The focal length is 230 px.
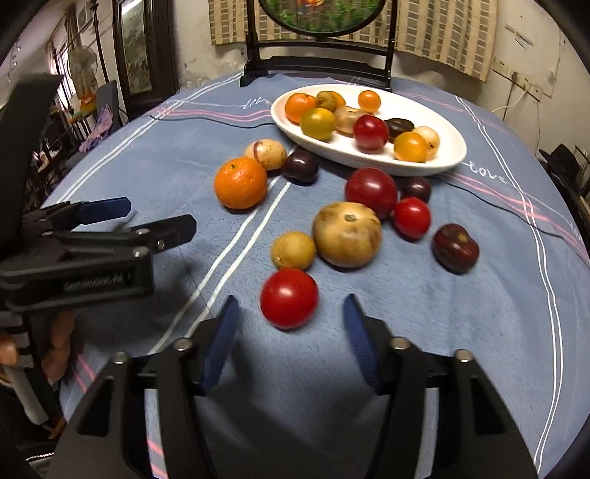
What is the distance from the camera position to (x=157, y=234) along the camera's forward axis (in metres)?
0.105

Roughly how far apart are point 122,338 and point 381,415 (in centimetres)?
16.7

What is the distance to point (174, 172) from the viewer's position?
0.735 ft

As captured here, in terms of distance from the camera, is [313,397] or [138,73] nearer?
[313,397]

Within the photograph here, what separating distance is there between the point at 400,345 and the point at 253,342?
0.081 m

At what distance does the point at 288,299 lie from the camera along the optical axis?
110 mm

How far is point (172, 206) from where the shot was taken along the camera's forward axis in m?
0.190

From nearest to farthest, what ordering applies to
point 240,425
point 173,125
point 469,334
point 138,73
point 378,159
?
point 240,425 < point 469,334 < point 378,159 < point 173,125 < point 138,73

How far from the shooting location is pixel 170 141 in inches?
10.76

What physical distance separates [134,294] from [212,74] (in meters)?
1.604

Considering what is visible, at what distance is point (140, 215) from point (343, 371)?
21.4cm

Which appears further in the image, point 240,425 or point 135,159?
point 135,159

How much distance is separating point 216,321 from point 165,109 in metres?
0.450

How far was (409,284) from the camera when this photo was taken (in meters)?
0.139

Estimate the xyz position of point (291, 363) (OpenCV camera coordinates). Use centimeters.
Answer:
(-0.2, 6.7, 11.2)

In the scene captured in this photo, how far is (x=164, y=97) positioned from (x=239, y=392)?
1.691m

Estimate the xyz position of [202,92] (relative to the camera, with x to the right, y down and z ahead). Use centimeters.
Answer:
(-20.7, -33.1, 40.7)

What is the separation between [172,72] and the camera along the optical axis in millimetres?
1051

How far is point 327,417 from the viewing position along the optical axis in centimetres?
9.1

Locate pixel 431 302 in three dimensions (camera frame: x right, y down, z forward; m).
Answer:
(0.091, 0.041, 0.129)

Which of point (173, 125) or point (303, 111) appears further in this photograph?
point (173, 125)

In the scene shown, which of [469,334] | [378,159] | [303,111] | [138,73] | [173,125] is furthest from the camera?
[138,73]

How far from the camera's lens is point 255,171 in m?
0.171
